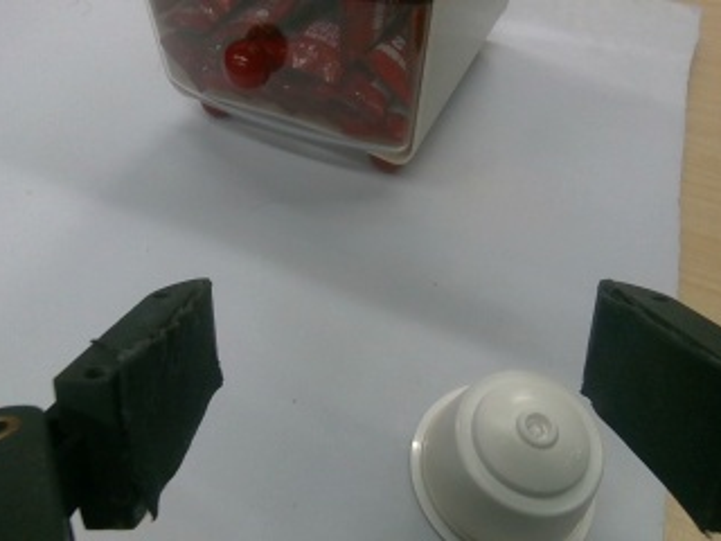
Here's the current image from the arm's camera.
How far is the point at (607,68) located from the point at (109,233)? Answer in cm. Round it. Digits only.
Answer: 28
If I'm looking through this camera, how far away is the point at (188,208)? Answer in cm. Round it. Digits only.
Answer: 21
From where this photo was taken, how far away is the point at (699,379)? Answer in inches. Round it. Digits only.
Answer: 3
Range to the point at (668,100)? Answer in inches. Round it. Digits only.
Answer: 11
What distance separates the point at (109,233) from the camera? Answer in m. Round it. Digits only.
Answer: 0.20
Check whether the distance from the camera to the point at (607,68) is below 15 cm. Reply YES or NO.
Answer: NO
